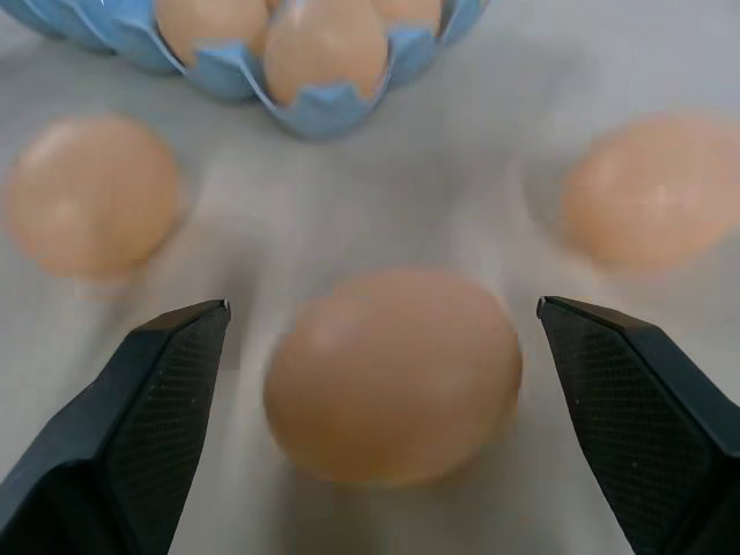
Looking through the camera, the surface at (648, 519) is about 6.5 cm away.
Measured from the camera, the surface at (387, 331) is 8.2 cm away.
Out of the surface at (340, 399) and the surface at (584, 259), closest to the camera is the surface at (340, 399).
The picture puts the surface at (644, 327) at a depth of 7.3 cm.
The surface at (644, 327) and the surface at (387, 331) are 4.2 cm apart.
